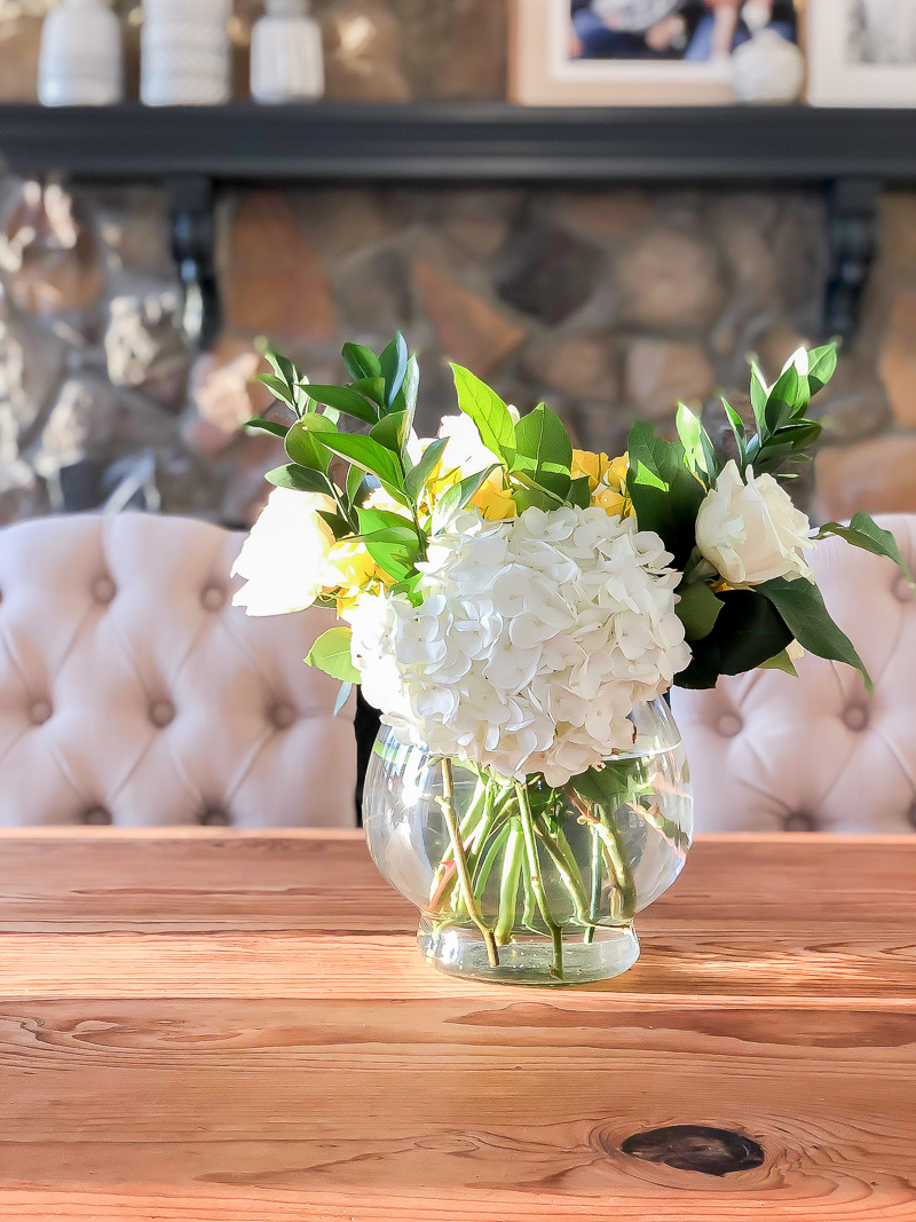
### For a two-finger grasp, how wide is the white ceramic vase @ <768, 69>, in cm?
approximately 10 cm

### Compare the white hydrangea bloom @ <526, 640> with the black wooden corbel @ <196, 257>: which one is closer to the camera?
the white hydrangea bloom

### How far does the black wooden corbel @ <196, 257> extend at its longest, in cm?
approximately 24 cm

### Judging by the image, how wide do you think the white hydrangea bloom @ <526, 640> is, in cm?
approximately 15 cm

